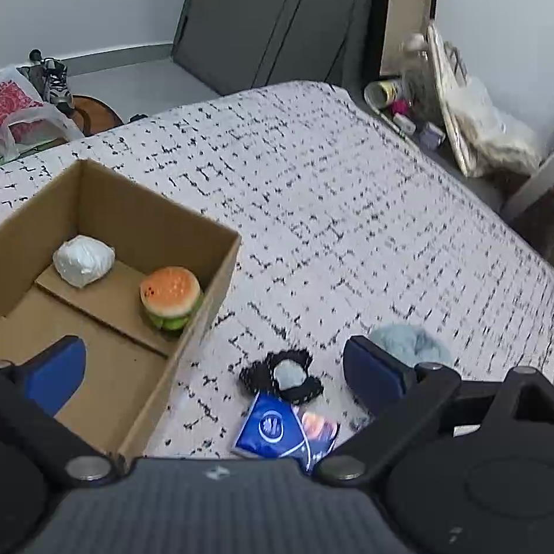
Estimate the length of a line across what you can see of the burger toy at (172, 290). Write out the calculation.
True size ≈ 5.4 cm
Opposite edges: (151, 323), (186, 269)
Apparent size = √((186 − 151)² + (323 − 269)²) = 64 px
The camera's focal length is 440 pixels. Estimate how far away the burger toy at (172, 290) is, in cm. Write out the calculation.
Distance from the camera = focal length × true size ÷ apparent size = 440 × 5.4 ÷ 64 = 37.1 cm
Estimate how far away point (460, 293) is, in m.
0.490
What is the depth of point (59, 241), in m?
0.366
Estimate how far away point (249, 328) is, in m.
0.387
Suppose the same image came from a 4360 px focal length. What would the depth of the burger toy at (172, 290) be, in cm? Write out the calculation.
Distance from the camera = focal length × true size ÷ apparent size = 4360 × 5.4 ÷ 64 = 367.9 cm
